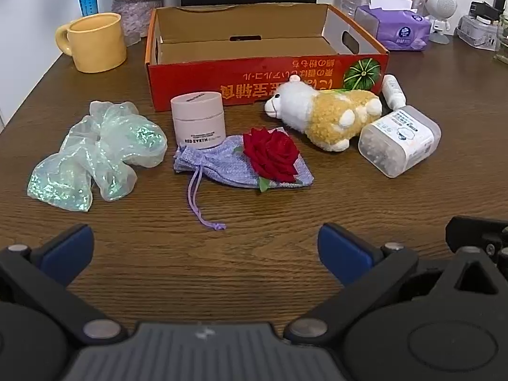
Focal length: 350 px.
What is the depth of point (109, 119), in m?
0.37
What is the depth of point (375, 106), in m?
0.37
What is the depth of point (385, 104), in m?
0.47
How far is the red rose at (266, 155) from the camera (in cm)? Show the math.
True size ≈ 5.5 cm
Endpoints: (245, 155), (300, 155)
Apparent size = 300 − 245 = 55 px
Distance from the camera = focal length × true size ÷ apparent size = 350 × 5.5 ÷ 55 = 35.0 cm
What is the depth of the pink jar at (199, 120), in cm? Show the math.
True size ≈ 5.5 cm
Endpoints: (173, 124), (224, 117)
Apparent size = √((224 − 173)² + (124 − 117)²) = 51 px
Distance from the camera = focal length × true size ÷ apparent size = 350 × 5.5 ÷ 51 = 37.7 cm
